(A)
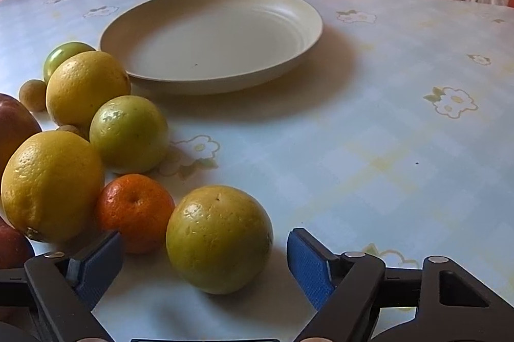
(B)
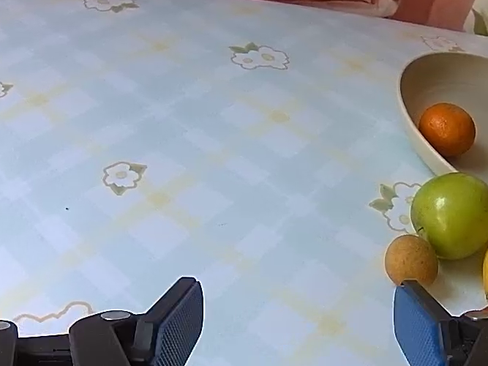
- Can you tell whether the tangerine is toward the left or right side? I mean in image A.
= left
